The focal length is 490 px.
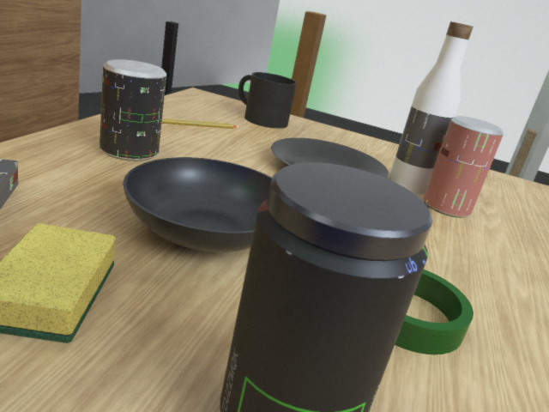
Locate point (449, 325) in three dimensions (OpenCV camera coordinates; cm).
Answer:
(13.5, 9.2, 37.9)

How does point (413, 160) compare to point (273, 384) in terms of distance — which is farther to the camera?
point (413, 160)

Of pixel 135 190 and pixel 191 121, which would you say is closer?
pixel 135 190

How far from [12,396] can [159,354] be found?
8.8 centimetres

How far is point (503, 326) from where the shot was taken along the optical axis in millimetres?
437

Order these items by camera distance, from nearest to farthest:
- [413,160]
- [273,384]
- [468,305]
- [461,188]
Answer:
[273,384] → [468,305] → [461,188] → [413,160]

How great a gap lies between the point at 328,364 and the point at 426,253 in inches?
2.77

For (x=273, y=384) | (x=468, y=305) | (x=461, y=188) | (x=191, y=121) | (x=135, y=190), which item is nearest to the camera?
(x=273, y=384)

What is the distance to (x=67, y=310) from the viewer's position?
0.307 metres

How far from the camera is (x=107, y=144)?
1.974 feet

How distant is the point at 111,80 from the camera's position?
22.39 inches

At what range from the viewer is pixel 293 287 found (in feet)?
0.711

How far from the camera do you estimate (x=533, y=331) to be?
17.27 inches

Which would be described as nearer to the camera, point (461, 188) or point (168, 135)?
point (461, 188)

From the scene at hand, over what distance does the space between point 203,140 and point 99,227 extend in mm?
311

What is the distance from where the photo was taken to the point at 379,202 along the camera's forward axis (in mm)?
232

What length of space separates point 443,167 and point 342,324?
473mm

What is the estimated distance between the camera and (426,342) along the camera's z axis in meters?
0.375

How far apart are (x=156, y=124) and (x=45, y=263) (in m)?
0.301

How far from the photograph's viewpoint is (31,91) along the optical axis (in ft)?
3.266

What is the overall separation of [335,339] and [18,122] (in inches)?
38.09

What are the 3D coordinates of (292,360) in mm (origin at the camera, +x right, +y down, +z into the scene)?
(9, 72, 229)

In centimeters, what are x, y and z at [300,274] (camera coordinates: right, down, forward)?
(1.1, 3.0, 21.3)
